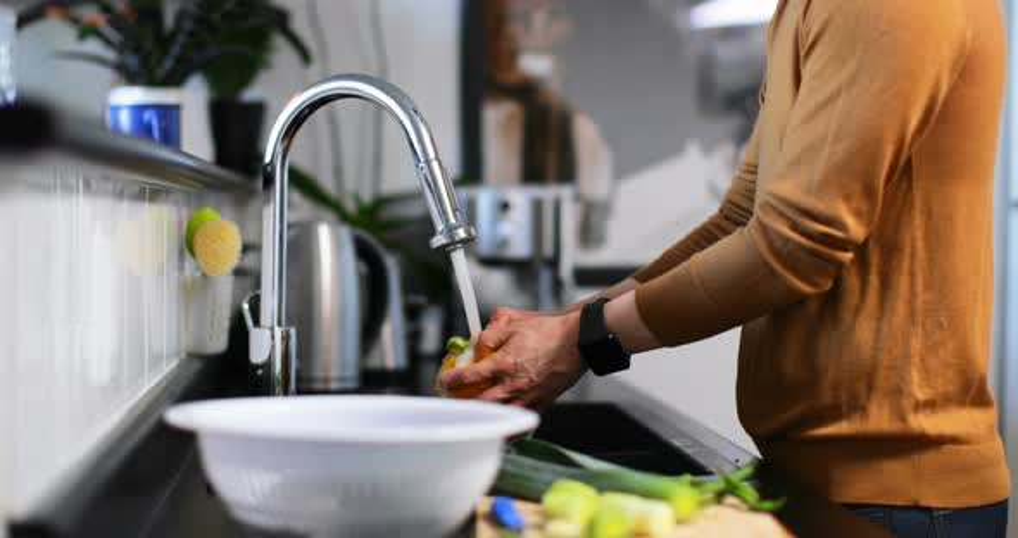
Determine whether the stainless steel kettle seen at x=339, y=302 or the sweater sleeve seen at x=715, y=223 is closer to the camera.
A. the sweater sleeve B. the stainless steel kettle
A. the sweater sleeve
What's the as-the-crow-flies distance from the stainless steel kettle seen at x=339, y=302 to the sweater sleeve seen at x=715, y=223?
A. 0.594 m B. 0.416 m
A. 0.594 m
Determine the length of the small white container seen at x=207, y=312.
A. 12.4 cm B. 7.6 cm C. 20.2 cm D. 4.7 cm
B. 7.6 cm
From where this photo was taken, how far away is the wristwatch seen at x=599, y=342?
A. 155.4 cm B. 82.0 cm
A. 155.4 cm
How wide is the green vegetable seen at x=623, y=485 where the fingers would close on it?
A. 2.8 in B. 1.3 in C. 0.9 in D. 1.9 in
D. 1.9 in
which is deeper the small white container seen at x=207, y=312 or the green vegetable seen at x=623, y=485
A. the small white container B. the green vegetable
A. the small white container
